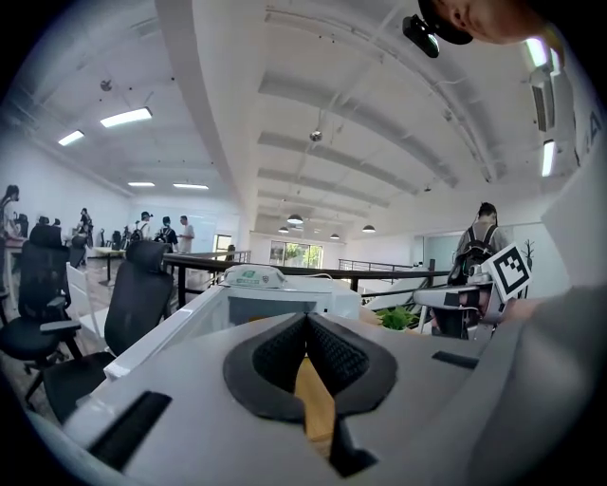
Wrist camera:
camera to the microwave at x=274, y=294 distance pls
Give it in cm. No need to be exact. 41 cm.
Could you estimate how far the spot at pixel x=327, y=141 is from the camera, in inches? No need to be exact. The camera is 112 in from the spot at pixel x=327, y=141.
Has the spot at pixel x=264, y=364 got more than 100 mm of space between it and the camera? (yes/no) No.
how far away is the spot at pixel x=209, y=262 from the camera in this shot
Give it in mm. Around 844 mm.
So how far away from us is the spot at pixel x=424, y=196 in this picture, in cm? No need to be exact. About 423 cm.
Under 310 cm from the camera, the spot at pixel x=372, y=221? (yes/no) No.
